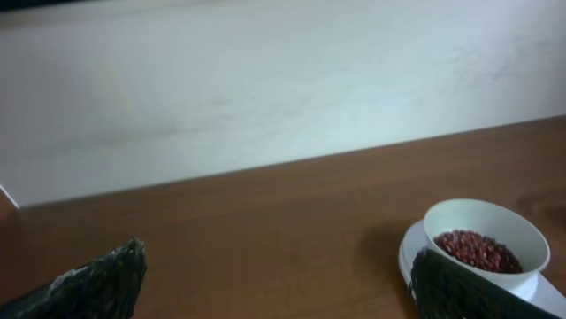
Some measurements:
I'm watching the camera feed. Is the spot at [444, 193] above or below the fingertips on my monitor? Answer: above
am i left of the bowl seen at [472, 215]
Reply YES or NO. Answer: YES
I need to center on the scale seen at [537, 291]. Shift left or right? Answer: right
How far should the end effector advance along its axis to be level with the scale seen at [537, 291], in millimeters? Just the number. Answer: 156
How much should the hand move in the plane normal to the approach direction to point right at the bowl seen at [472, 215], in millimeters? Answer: 253 right and 161 down
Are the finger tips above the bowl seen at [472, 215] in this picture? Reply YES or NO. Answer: NO
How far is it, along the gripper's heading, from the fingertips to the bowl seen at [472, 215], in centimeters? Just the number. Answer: 23.9
